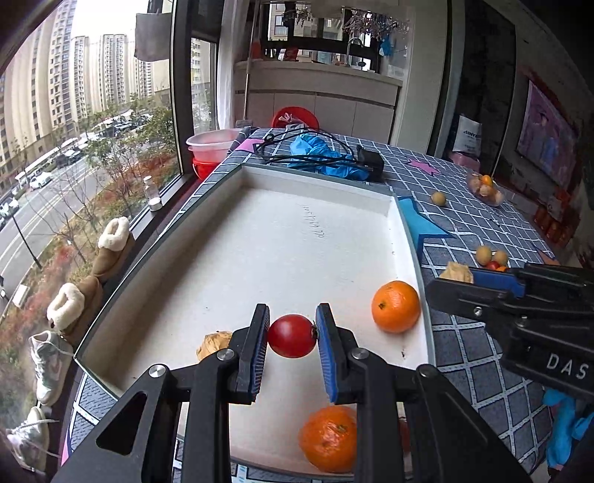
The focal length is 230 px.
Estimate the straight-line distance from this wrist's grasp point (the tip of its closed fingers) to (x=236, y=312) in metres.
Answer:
0.051

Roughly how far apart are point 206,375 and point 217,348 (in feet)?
0.172

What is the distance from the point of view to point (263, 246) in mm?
215

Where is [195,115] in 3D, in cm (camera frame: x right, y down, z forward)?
(-65.8, -94.6, 125.9)

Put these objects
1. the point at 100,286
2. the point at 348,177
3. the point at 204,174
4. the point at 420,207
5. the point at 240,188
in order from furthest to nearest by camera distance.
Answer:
the point at 204,174 → the point at 100,286 → the point at 348,177 → the point at 420,207 → the point at 240,188

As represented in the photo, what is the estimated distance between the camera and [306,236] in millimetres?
231

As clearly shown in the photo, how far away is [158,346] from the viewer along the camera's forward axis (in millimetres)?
131

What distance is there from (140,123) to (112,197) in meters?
0.408

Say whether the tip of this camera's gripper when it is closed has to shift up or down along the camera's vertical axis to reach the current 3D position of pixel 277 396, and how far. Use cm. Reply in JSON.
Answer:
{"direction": "down", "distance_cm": 5.1}

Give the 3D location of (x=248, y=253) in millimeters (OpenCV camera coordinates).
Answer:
(-39, 0, 206)

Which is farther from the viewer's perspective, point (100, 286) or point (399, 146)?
point (399, 146)

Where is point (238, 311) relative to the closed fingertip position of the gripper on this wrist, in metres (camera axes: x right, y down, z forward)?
(-0.039, 0.008, 0.030)

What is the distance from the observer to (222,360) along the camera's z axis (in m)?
0.074

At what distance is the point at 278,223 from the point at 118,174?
99.5 centimetres

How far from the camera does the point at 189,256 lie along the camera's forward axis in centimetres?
19.5

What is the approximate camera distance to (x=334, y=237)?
0.768 ft

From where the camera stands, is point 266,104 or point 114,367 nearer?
point 114,367

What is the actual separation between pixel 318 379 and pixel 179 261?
14.9cm

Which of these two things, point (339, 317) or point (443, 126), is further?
point (443, 126)

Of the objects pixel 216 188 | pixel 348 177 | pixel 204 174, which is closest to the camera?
pixel 216 188

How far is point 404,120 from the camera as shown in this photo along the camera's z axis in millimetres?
1226

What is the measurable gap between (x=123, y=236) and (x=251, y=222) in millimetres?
675

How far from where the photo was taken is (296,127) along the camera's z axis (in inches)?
42.33

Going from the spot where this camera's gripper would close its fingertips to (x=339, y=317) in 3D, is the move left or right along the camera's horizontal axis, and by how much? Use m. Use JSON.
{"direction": "right", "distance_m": 0.036}

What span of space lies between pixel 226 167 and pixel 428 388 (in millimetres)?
380

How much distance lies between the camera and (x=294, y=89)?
124.7 cm

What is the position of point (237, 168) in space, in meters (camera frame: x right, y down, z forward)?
(-0.069, -0.110, 0.276)
